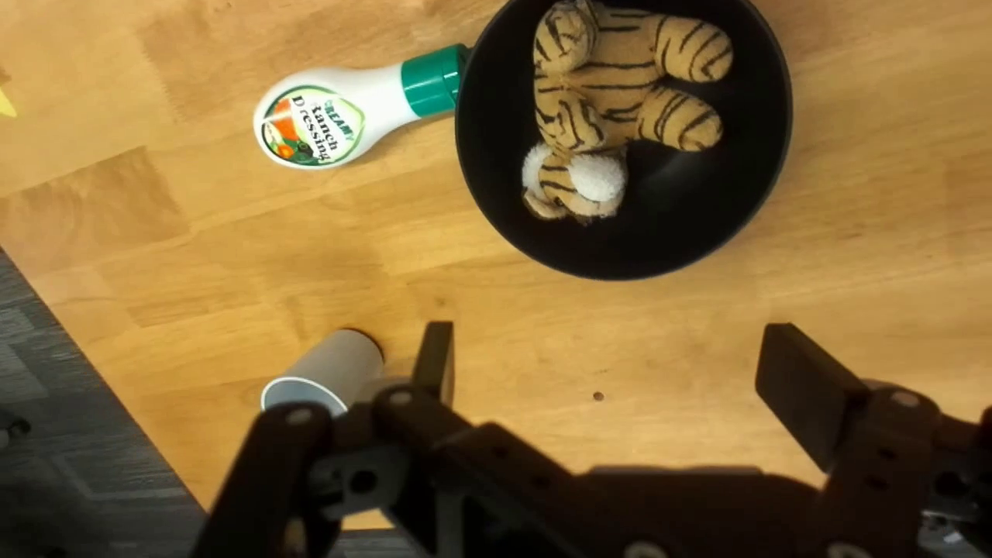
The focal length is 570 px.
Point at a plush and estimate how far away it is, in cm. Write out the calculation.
Location: (612, 86)
Opposite edges: (535, 107), (721, 123)
Apparent size = sqrt((721 - 535)**2 + (123 - 107)**2) = 187 px
Physical size ~ 9.6 cm
Depth = focal length * physical size / apparent size = 570 * 9.6 / 187 = 29.3 cm
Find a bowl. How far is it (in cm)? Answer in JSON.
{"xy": [666, 233], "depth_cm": 34.3}
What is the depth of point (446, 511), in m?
0.10
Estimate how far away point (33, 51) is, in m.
0.43
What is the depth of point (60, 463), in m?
2.24
